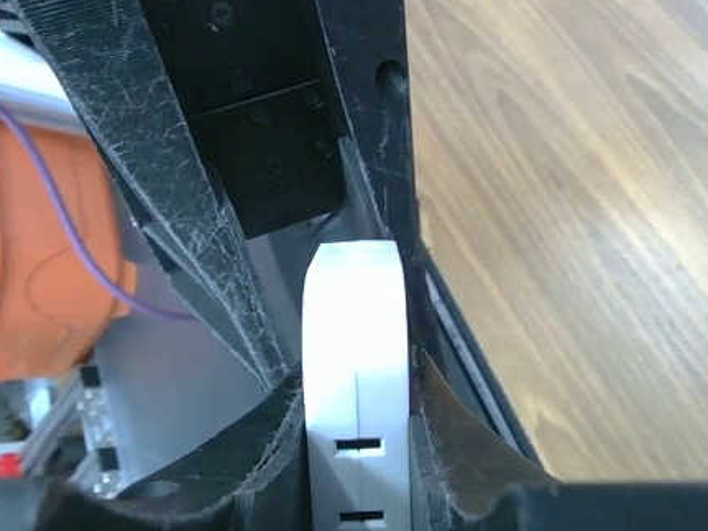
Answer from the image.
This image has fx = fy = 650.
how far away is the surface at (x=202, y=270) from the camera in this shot 0.146 m.
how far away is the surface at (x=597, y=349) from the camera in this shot 0.375 m.
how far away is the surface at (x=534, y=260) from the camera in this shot 0.411 m.
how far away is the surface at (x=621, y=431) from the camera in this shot 0.359 m.
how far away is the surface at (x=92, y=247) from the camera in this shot 0.792 m.
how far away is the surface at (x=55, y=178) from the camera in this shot 0.783 m.
